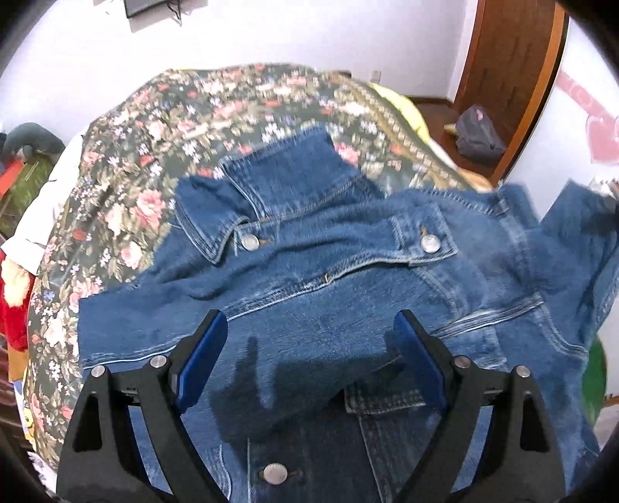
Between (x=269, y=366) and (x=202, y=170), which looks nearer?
(x=269, y=366)

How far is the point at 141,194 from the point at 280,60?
1.333 meters

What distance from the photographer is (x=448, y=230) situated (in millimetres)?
191

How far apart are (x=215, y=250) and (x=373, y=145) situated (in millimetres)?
248

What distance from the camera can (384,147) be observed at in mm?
306

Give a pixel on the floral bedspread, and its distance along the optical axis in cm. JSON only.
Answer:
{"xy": [163, 155], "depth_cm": 29.1}

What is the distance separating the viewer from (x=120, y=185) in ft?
1.040

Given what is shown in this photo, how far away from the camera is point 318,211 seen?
0.236m

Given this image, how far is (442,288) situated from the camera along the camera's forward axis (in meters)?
0.159

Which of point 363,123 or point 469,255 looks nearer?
point 469,255

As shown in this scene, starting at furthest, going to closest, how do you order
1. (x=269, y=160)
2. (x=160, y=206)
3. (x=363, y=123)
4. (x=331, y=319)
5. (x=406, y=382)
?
(x=363, y=123) → (x=160, y=206) → (x=269, y=160) → (x=331, y=319) → (x=406, y=382)

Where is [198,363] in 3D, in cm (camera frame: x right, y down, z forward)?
(-4.2, 4.3, 7.6)

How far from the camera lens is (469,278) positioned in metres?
0.159

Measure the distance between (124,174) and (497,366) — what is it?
1.878ft

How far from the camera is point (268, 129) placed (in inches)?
11.46

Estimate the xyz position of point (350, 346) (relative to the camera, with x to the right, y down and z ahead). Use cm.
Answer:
(2.9, 6.9, 15.7)

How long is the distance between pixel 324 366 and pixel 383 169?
229 millimetres

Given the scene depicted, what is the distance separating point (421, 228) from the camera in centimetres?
19.2

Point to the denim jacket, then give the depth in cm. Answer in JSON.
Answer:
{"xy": [333, 279], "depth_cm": 18.7}
